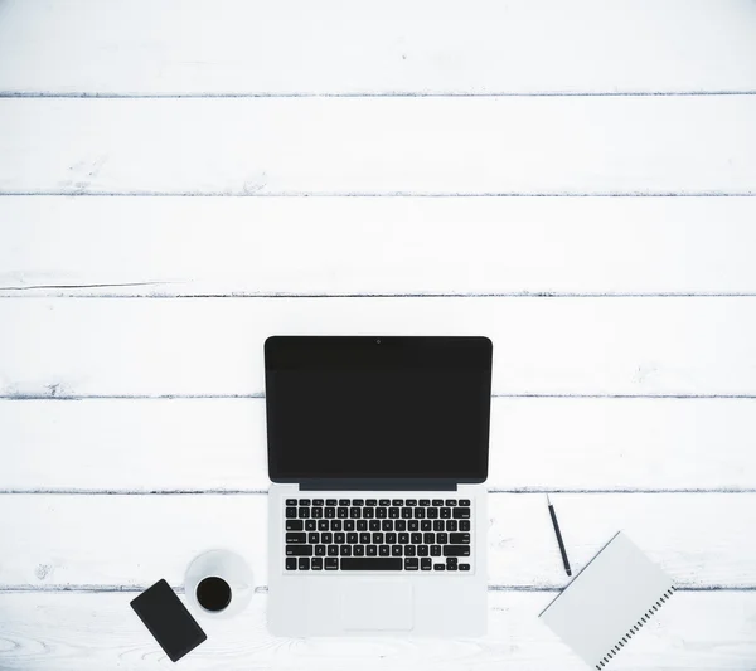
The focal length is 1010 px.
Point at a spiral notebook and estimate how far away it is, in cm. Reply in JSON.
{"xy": [609, 602], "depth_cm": 152.8}
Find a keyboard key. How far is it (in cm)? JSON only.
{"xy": [372, 563], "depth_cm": 151.1}
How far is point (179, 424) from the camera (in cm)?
155.8
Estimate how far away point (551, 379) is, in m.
1.556
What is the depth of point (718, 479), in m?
1.558
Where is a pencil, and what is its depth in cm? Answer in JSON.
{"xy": [558, 536], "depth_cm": 154.4}
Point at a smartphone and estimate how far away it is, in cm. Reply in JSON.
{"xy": [168, 621], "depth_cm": 153.8}
